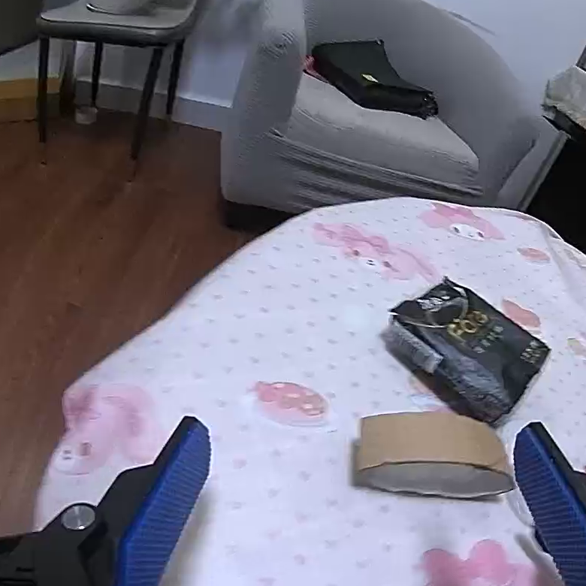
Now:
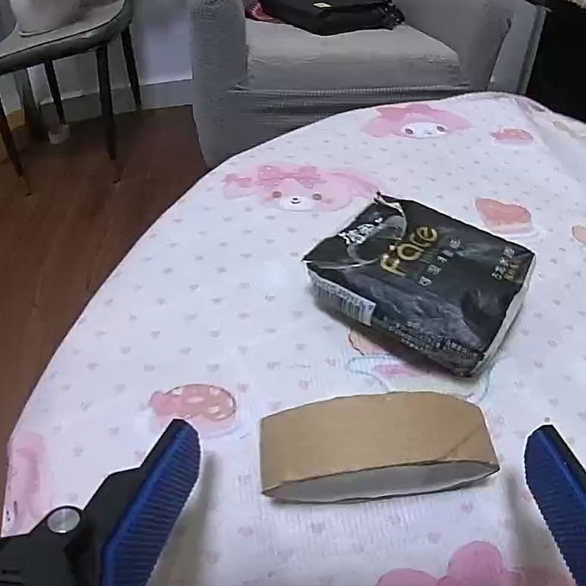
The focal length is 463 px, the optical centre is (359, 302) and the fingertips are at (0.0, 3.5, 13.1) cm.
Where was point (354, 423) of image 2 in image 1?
[436, 431]
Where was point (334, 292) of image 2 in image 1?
[410, 342]
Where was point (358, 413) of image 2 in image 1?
[439, 426]
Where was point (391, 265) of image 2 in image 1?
[455, 332]
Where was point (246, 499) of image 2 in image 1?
[332, 478]
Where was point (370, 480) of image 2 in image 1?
[429, 477]
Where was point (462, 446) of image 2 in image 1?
[499, 463]
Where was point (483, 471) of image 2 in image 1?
[500, 488]
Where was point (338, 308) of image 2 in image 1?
[408, 354]
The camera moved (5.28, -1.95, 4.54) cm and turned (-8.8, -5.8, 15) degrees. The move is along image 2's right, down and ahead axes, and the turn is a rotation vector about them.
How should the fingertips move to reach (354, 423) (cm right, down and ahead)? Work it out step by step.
Same point in image 1: (436, 431)
Lens distortion: small
Corrected for the turn = (436, 431) rotated by (8.8, 5.8, -15) degrees = (504, 330)
Shift in x = 504 - 354 = 150 px
Pixels from centre = 504 - 359 = 145 px
Depth = (focal length * move right - pixels from centre * move ahead) / shift = (463 * 5.28 - 145 * 4.54) / 150 = (2444.64 - 658.3) / 150 = 1786.34 / 150 = 11.9 cm
Right of the camera = (x - centre x) * depth / focal length = (354 - 359) * 11.9 / 463 = -0.1 cm
Down from the camera = (y - centre y) * depth / focal length = (423 - 302) * 11.9 / 463 = 3.1 cm
From the fingertips = (right, down, depth) - fingertips = (-0.1, 3.1, 11.9) - (0.0, 3.5, 13.1) = (-0.1, -0.4, -1.2) cm
Between the fingers? yes
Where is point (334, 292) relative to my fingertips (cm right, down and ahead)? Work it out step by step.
Same point in image 1: (410, 342)
Lens distortion: small
Corrected for the turn = (410, 342) rotated by (8.8, 5.8, -15) degrees = (457, 251)
Shift in x = 457 - 334 = 123 px
Pixels from centre = 457 - 359 = 98 px
Depth = (focal length * move right - pixels from centre * move ahead) / shift = (463 * 5.28 - 98 * 4.54) / 123 = (2444.64 - 444.92) / 123 = 1999.72 / 123 = 16.3 cm
Right of the camera = (x - centre x) * depth / focal length = (334 - 359) * 16.3 / 463 = -0.9 cm
Down from the camera = (y - centre y) * depth / focal length = (292 - 302) * 16.3 / 463 = -0.4 cm
From the fingertips = (right, down, depth) - fingertips = (-0.9, -0.4, 16.3) - (0.0, 3.5, 13.1) = (-0.9, -3.9, 3.2) cm
Between the fingers? no
